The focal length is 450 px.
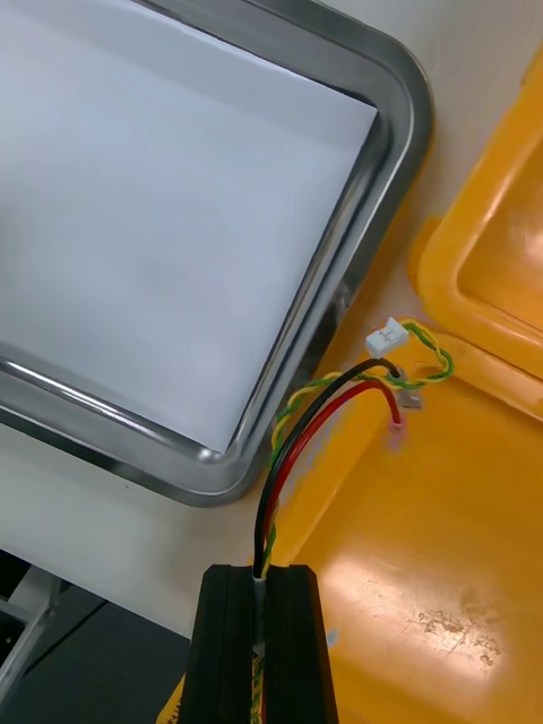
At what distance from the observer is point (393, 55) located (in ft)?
0.620

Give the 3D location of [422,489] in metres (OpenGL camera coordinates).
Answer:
(0.101, -0.080, -0.278)

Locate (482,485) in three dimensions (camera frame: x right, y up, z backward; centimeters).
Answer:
(13.6, -7.7, -27.4)

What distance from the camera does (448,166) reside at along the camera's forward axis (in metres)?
0.227

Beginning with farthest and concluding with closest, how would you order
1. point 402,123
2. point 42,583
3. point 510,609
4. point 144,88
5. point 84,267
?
point 42,583
point 510,609
point 84,267
point 144,88
point 402,123

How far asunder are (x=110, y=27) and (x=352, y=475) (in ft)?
0.921

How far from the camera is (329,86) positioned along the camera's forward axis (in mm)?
220

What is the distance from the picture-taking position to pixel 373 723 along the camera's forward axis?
337mm

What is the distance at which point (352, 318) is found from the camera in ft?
0.837

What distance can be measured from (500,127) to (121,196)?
0.185 metres

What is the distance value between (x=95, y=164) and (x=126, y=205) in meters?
0.027

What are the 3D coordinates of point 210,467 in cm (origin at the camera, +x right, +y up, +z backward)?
(-3.2, -6.6, -27.7)

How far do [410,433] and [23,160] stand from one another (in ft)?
0.893

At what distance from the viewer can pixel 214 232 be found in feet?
0.809

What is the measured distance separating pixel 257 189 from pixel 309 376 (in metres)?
0.104

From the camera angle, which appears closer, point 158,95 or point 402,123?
point 402,123

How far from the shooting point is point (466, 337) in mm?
185

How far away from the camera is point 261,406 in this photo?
0.875 ft

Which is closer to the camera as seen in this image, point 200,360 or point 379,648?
point 200,360

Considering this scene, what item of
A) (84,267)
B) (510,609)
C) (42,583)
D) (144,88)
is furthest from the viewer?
(42,583)

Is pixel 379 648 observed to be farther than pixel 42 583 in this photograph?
No

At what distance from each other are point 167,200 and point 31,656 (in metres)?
0.662

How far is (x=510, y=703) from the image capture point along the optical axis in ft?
1.048
